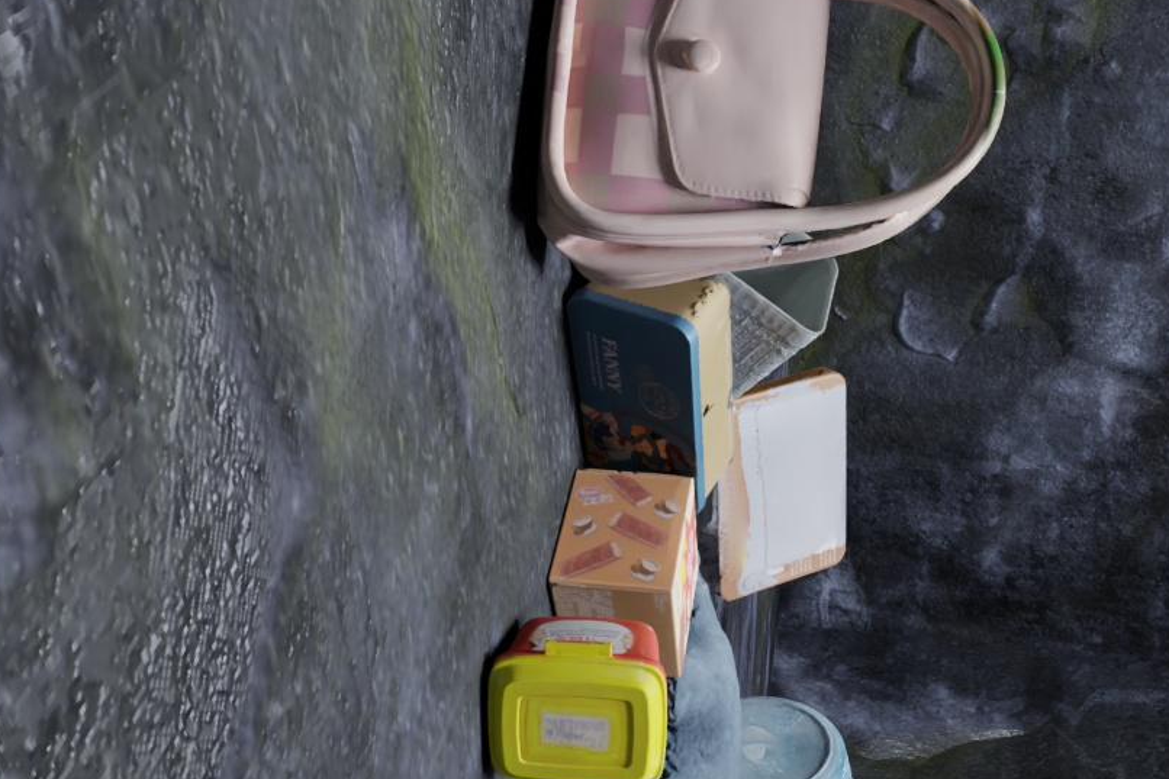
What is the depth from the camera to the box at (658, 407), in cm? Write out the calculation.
Opposite edges: (699, 279), (699, 510)
True span parallel to the image plane: about 14.5 cm
Span in the image = 510 - 279 = 231 px
Focal length: about 1330 px
Depth = focal length * true span / span in the image = 1330 * 14.5 / 231 = 83.5 cm
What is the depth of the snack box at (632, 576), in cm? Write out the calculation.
Opposite edges: (671, 474), (671, 678)
True span parallel to the image plane: about 13.0 cm
Span in the image = 678 - 474 = 204 px
Depth = focal length * true span / span in the image = 1330 * 13.0 / 204 = 84.8 cm
